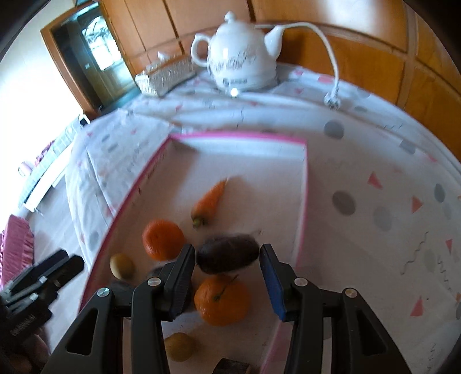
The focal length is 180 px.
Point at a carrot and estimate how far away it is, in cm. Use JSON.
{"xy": [210, 201], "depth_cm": 17.2}
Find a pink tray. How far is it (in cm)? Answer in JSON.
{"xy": [304, 184], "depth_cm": 14.9}
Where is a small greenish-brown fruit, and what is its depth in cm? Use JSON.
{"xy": [122, 266], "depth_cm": 14.7}
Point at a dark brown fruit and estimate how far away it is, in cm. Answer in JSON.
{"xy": [228, 255], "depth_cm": 11.1}
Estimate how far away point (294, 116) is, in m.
0.229
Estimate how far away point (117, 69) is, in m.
2.496
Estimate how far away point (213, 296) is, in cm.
10.6
